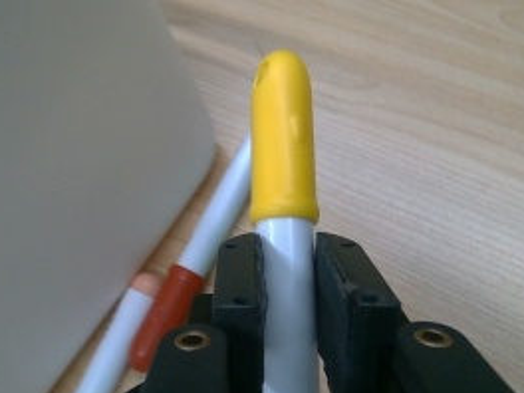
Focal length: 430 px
the yellow cap at (284, 139) est. width (cm)	1.5
farther object (the yellow cap at (284, 139) | the red-capped marker at (167, 314))	red-capped marker
d(the yellow cap at (284, 139), the red-capped marker at (167, 314)) (cm)	10.6
